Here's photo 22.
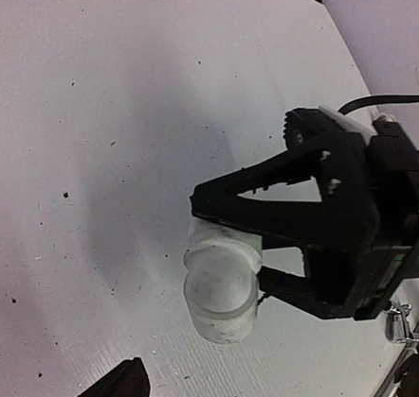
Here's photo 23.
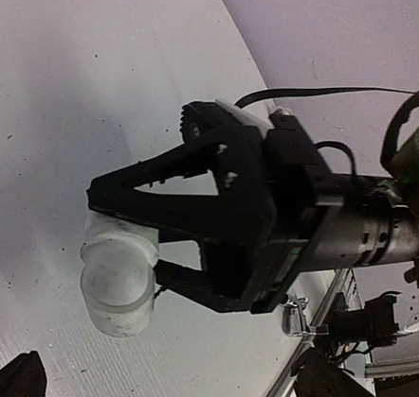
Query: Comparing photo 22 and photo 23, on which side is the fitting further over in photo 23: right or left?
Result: Left.
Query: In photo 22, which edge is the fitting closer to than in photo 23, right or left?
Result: Right.
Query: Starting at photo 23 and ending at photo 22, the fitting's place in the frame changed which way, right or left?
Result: Right.
